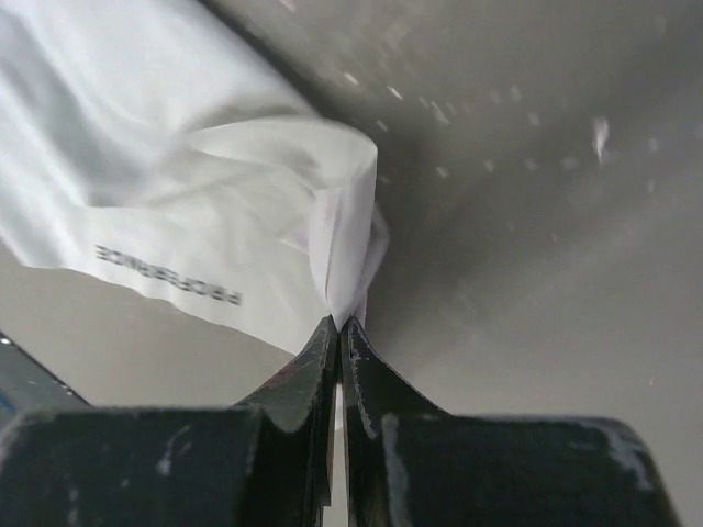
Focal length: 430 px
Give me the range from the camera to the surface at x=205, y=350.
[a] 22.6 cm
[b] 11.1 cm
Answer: a
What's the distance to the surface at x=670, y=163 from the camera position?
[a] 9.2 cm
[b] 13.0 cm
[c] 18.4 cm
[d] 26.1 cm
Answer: b
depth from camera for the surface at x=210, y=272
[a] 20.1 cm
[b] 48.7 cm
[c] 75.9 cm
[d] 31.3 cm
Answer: a
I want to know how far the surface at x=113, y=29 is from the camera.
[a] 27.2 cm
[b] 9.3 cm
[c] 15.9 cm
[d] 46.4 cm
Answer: c
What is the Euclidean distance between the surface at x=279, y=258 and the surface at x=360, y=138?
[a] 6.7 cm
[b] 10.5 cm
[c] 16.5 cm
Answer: a
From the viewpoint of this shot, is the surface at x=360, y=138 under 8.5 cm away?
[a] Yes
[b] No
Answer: b
